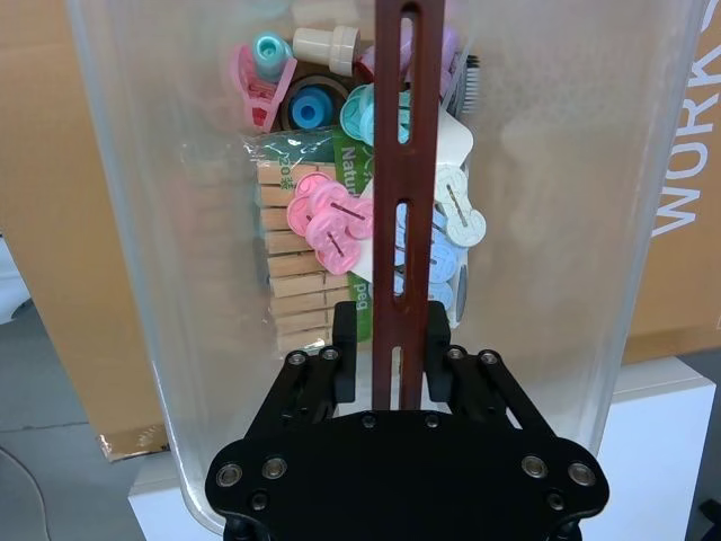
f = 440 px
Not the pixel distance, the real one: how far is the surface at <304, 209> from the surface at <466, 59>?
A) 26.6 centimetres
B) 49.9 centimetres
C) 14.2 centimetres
C) 14.2 centimetres
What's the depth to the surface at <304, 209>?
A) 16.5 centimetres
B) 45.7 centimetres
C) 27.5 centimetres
C) 27.5 centimetres
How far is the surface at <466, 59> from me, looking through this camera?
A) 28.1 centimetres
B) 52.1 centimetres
A) 28.1 centimetres
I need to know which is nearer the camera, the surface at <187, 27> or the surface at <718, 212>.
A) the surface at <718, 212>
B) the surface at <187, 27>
B) the surface at <187, 27>
